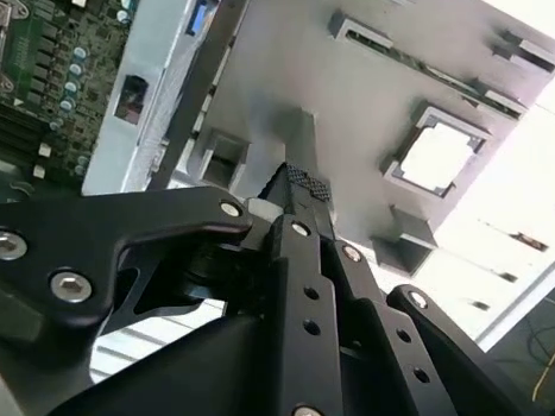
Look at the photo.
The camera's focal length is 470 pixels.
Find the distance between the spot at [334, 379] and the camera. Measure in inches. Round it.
3 in

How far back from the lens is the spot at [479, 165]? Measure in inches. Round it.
15 in

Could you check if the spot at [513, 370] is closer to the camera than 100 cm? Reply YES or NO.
NO

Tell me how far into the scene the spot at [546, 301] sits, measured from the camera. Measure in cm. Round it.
149 cm

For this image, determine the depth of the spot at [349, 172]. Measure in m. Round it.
0.38 m

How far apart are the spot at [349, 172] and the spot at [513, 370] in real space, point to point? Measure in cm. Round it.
163 cm

